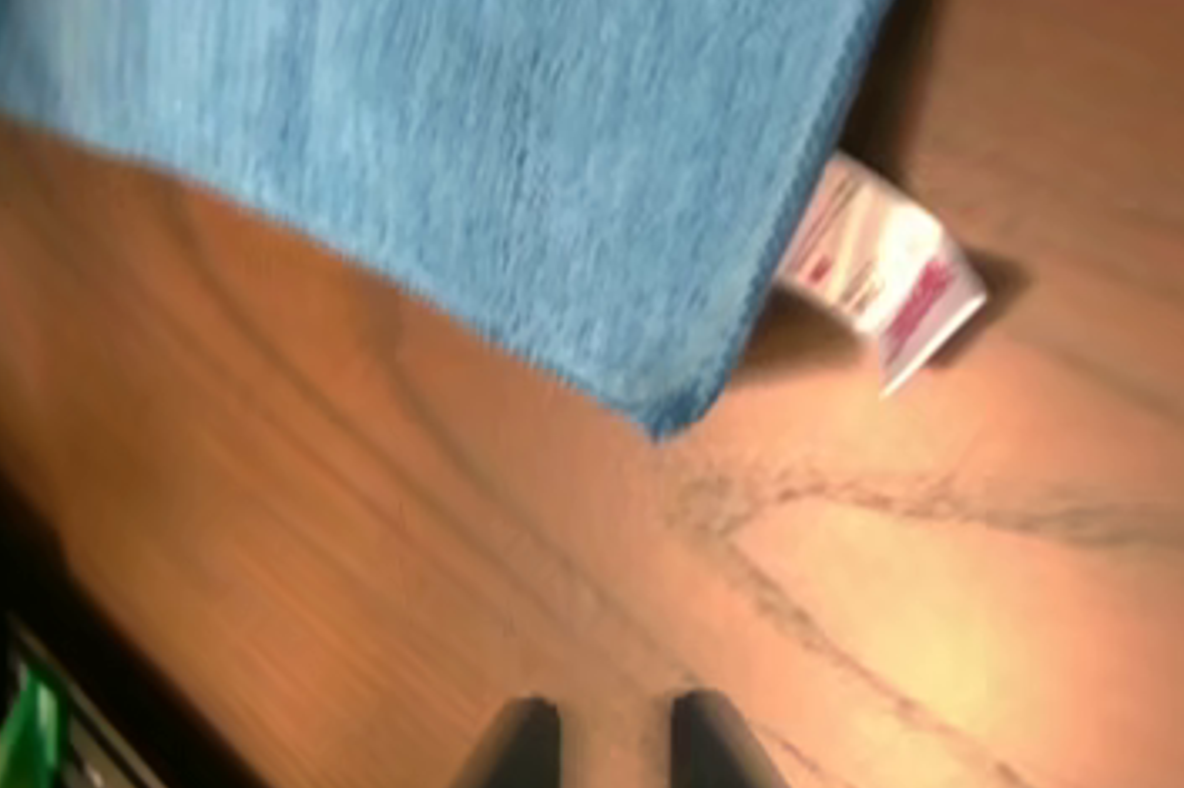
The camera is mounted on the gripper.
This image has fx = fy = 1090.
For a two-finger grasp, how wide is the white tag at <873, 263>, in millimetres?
29

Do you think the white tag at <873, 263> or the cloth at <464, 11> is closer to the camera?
white tag

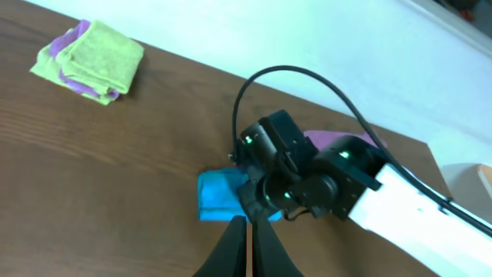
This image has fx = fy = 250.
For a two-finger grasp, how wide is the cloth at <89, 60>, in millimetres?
172

